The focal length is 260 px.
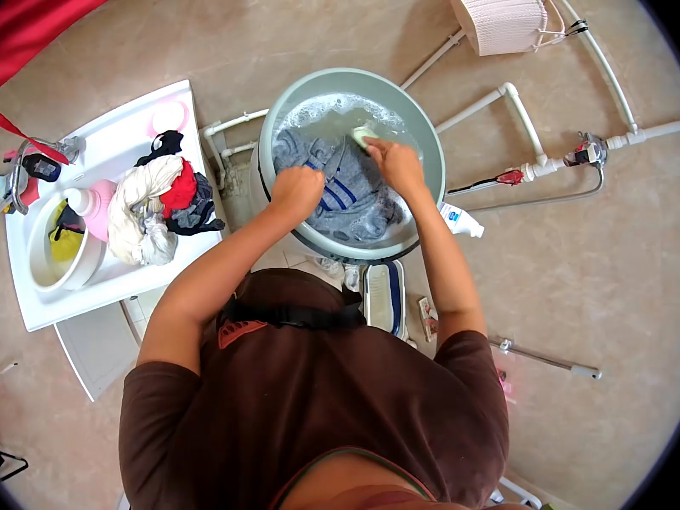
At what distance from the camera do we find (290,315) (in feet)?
1.174

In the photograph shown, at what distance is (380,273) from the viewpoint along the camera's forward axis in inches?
62.28

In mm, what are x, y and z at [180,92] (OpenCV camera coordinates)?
(-401, -412, 475)

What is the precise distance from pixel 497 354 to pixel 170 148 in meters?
1.318

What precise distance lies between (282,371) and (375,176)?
16.43 inches

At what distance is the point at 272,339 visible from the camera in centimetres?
29.5

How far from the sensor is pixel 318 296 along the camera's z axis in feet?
1.391

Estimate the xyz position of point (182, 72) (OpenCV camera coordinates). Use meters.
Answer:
(-0.383, -0.448, 0.437)

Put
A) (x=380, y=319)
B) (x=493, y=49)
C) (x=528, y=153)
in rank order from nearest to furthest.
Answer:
(x=493, y=49) < (x=528, y=153) < (x=380, y=319)

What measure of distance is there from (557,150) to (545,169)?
0.075m

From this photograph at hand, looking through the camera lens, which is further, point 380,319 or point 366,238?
point 380,319

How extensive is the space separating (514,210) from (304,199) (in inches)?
26.96

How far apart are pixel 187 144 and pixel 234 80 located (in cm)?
23.9

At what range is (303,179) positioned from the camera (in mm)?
399

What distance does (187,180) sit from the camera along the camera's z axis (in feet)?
1.579

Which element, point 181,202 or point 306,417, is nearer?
point 306,417

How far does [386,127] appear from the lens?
0.582 m

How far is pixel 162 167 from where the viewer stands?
44.2 cm

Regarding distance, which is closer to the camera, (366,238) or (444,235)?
(444,235)

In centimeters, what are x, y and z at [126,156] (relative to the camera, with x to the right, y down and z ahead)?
(-57.2, -26.1, 48.8)

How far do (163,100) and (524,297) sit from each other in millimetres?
1262

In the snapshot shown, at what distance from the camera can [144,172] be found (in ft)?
1.352

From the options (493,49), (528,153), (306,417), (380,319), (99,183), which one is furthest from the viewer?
(380,319)
